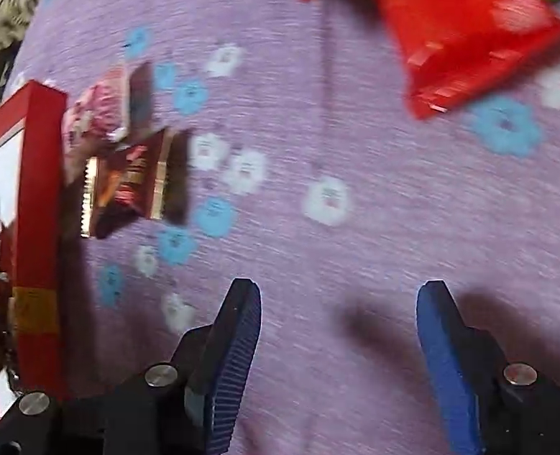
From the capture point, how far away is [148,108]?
222mm

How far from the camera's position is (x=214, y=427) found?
7.8 centimetres

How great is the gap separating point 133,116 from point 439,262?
0.18 meters

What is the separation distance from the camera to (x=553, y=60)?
0.385ft

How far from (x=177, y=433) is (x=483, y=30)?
0.450 feet

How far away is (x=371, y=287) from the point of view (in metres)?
0.15

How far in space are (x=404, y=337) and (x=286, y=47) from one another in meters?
0.12

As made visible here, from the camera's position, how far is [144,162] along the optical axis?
0.20 metres

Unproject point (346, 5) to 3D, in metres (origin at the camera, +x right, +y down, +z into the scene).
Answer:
(0.026, -0.091, 0.163)

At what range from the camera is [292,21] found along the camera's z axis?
0.581ft

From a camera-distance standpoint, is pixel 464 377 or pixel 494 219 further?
pixel 494 219

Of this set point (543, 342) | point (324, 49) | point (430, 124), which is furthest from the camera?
point (324, 49)

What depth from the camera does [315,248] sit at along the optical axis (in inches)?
6.25

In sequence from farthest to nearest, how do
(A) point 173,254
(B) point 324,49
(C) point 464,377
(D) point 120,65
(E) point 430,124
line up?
(D) point 120,65 → (A) point 173,254 → (B) point 324,49 → (E) point 430,124 → (C) point 464,377

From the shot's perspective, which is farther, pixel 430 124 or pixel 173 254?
pixel 173 254

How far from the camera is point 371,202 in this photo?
14.9 cm

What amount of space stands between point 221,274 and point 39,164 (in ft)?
0.46

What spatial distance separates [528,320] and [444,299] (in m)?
0.04

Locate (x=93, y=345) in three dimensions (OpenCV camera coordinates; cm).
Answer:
(-10.1, 6.5, 22.0)

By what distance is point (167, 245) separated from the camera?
0.653ft

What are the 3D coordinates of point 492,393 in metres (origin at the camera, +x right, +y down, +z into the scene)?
(0.039, 0.033, 0.073)

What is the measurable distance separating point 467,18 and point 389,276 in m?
0.09

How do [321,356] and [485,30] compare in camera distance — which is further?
[321,356]
